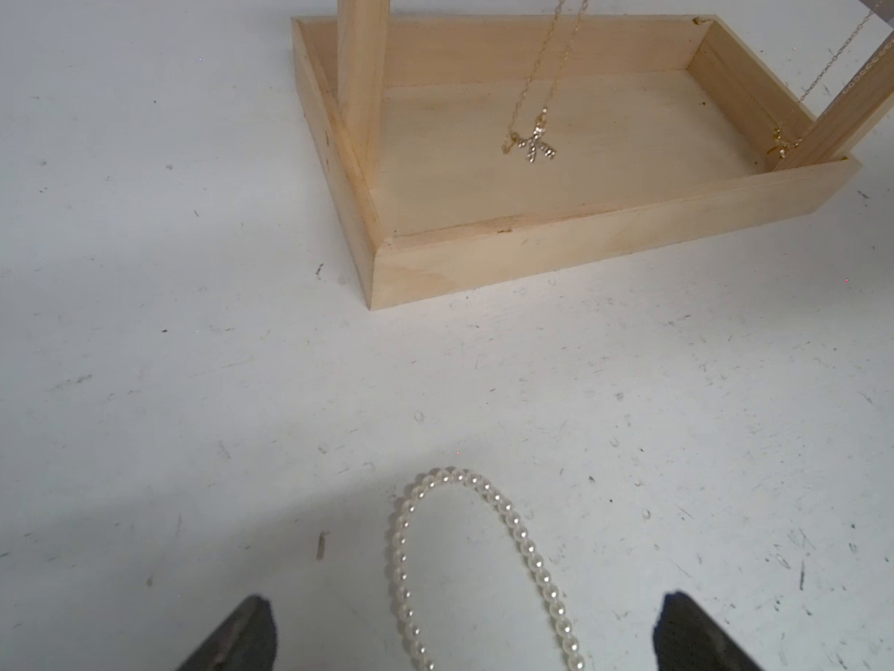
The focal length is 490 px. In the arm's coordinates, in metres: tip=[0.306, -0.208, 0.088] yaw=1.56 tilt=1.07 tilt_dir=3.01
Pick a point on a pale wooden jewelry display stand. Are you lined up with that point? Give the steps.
Pale wooden jewelry display stand: pixel (425, 126)
Spot straight below the gripper: (413, 644)
Gap right in the image ≈ -0.009 m, after correcting for the viewing angle (in raw pixels, the point is right of the landing spot)
Gap up in the image ≈ 0.242 m
Image right, in the arm's axes = (cos(yaw), sin(yaw)) = (cos(1.56), sin(1.56)) = (0.011, 1.000)
Image up, in the arm's axes = (-sin(yaw), cos(yaw)) = (-1.000, 0.011)
Move = gap right * image right + gap up * image up = -0.009 * (0.011, 1.000) + 0.242 * (-1.000, 0.011) = (-0.242, -0.006) m
Target = tip + move = (0.306, -0.208) + (-0.242, -0.006) = (0.064, -0.214) m
Distance to move = sqrt((-0.242)^2 + (-0.006)^2) = 0.242 m
Lined up (within 0.02 m)? 0.242 >= 0.02, so no
